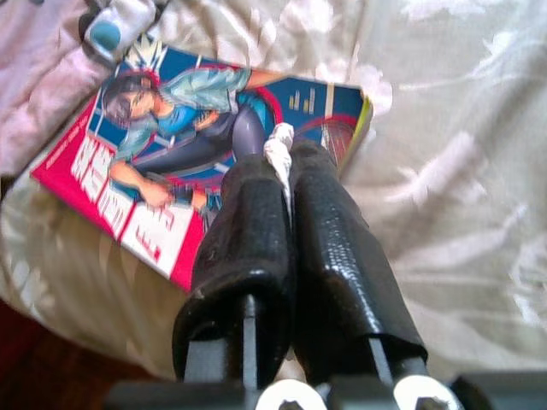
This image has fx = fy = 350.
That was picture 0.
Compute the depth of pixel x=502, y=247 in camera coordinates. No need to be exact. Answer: about 15 cm
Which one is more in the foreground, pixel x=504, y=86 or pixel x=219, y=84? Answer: pixel x=504, y=86
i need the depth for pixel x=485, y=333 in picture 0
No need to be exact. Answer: about 14 cm
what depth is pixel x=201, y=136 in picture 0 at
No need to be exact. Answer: about 21 cm
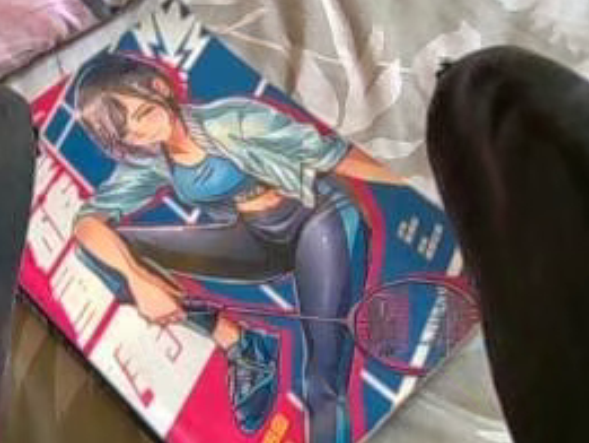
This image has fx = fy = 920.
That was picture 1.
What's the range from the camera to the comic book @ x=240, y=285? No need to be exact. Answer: about 37 cm
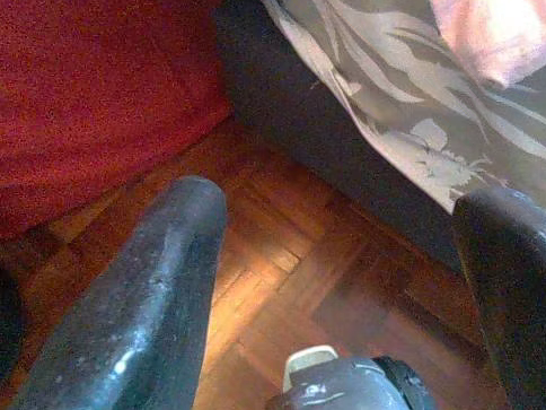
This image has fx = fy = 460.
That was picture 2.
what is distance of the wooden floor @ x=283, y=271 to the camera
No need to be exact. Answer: about 59 cm
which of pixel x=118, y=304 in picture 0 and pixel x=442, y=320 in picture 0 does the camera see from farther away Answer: pixel x=118, y=304 in picture 0
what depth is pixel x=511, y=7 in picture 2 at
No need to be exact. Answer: about 21 cm
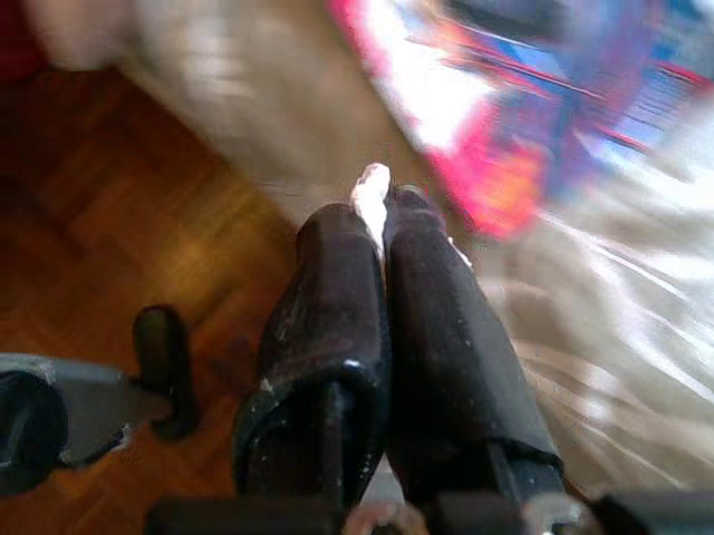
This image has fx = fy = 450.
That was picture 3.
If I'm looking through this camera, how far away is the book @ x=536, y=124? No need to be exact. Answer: about 21 cm
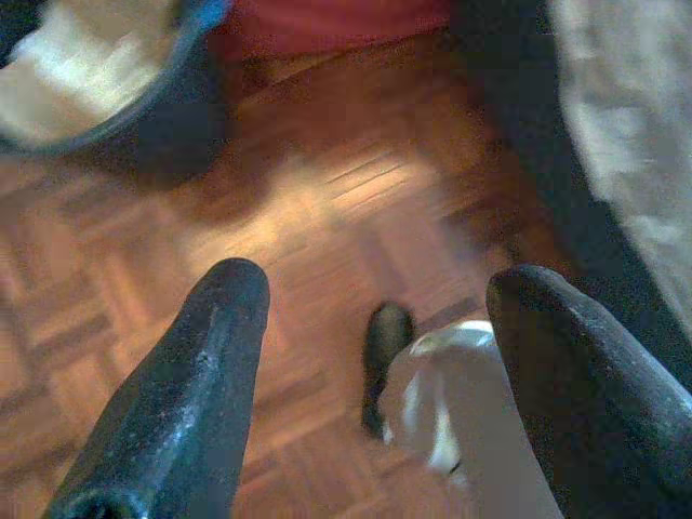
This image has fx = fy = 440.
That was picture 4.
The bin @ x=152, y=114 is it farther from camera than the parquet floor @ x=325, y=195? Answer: no
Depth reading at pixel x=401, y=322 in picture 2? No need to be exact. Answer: about 55 cm
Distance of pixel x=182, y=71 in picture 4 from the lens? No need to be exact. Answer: about 38 cm
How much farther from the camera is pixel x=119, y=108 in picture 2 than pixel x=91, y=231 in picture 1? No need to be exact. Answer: 15 cm
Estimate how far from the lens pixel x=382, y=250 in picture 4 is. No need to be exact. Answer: about 66 cm
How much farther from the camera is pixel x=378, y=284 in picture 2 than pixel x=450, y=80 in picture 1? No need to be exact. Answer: 47 cm
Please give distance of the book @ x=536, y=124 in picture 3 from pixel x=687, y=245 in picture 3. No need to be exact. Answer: about 10 cm
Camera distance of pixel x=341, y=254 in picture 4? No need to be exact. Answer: about 66 cm
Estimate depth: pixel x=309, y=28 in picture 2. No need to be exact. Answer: about 38 cm
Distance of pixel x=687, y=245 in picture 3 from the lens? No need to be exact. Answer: about 23 cm
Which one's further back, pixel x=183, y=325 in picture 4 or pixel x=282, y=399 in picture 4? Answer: pixel x=282, y=399 in picture 4
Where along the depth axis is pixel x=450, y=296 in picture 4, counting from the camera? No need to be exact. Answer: about 65 cm
